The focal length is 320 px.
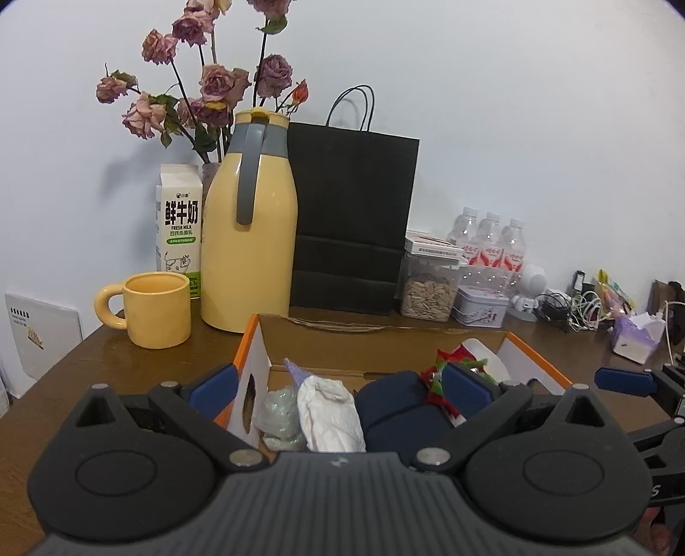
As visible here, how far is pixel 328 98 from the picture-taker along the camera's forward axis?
1.924ft

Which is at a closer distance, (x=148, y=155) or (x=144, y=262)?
(x=148, y=155)

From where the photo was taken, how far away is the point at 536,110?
1.973 feet

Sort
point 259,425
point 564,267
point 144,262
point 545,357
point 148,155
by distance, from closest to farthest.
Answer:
point 259,425 < point 545,357 < point 148,155 < point 144,262 < point 564,267

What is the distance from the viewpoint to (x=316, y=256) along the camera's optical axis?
1.870 feet

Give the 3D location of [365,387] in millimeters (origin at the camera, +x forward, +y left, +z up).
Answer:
(315, -25, -104)

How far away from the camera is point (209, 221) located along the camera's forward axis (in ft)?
1.344

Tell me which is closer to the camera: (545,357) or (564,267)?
(545,357)

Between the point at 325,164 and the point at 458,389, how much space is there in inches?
19.41

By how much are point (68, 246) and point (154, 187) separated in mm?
339

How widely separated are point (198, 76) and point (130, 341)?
57.2 centimetres

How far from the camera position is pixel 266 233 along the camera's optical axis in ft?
1.360

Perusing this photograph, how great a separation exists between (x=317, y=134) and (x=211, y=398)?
515mm

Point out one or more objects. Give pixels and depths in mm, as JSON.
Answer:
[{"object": "white cloth", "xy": [330, 411], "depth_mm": 228}, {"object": "cardboard box", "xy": [385, 342], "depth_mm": 375}]

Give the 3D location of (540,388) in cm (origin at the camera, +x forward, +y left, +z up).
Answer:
(30.5, -23.1, -12.0)

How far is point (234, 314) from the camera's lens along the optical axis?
0.432 m

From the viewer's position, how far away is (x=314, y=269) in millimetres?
575

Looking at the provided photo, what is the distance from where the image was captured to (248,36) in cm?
52.4
